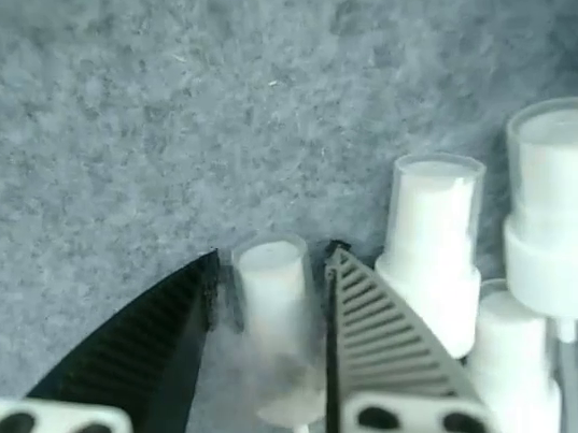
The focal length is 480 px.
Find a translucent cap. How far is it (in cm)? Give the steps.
Location: (438, 186)
Endpoints: (428, 268), (441, 154)
Size in pixels = √((441 − 428)² + (268 − 154)²) = 115 px
Physical size ≈ 2.5 cm
Depth = focal length × physical size ÷ size in pixels = 480 × 2.5 ÷ 115 = 10.4 cm
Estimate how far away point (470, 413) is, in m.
0.075
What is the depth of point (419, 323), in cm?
9.4
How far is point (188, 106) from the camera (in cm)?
10.6
